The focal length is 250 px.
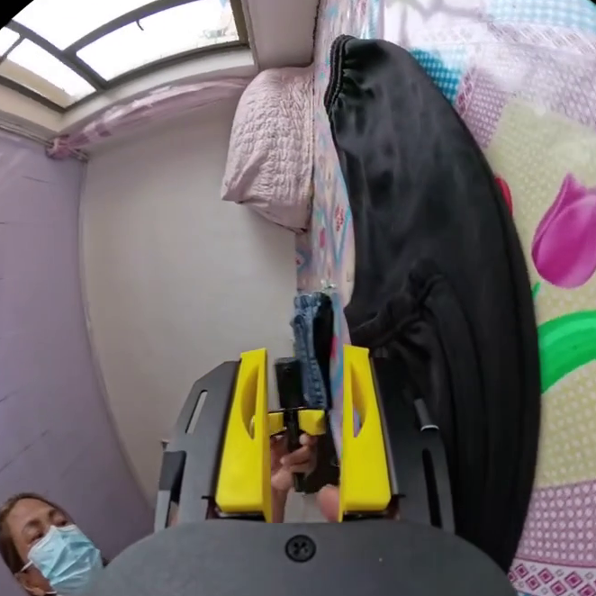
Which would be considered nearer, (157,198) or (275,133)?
(275,133)

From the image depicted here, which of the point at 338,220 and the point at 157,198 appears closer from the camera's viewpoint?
the point at 338,220

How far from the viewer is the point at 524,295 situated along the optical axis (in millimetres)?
107

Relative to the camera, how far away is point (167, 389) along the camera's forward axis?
7.344ft

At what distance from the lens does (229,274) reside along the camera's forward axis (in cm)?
206.4

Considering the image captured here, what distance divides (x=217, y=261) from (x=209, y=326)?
561 millimetres

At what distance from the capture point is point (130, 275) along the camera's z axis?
2.080 metres

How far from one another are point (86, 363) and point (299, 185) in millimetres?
2609

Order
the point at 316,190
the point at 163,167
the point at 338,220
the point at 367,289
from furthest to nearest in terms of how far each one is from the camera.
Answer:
the point at 163,167
the point at 316,190
the point at 338,220
the point at 367,289

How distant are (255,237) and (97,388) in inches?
90.38

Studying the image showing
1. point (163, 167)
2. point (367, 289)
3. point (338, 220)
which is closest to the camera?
point (367, 289)

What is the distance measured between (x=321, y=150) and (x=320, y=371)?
0.907 m

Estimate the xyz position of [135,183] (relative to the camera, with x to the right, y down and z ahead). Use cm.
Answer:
(-141.0, -108.9, 192.8)

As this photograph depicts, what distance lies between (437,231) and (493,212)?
5.8 cm

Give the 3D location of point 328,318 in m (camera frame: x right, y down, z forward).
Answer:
(0.094, 0.061, 0.789)

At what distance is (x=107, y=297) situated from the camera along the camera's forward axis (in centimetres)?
212.0

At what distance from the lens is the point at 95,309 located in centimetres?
214.0

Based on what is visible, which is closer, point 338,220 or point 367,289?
point 367,289

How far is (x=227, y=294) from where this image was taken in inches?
82.39

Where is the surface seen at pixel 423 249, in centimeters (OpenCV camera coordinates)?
(10.5, -4.5, 20.2)

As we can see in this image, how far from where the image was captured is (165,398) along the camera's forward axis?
2.257 meters

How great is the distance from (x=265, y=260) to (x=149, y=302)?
44.58 inches

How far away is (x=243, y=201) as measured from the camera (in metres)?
1.650
